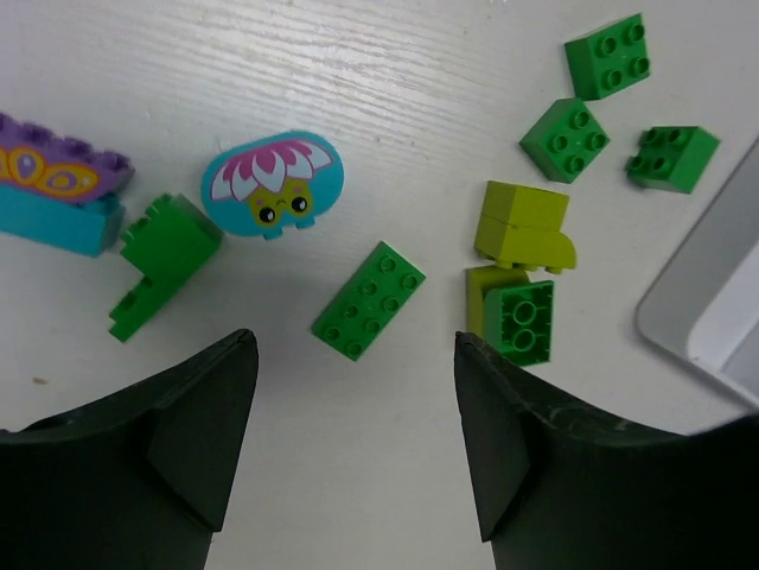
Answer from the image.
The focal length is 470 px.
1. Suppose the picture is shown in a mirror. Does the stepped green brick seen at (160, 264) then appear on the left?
no
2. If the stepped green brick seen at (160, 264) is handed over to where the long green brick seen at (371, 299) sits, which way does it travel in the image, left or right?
right
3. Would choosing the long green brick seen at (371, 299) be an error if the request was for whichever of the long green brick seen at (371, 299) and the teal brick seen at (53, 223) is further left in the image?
yes
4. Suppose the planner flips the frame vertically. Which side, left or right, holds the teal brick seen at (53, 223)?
left
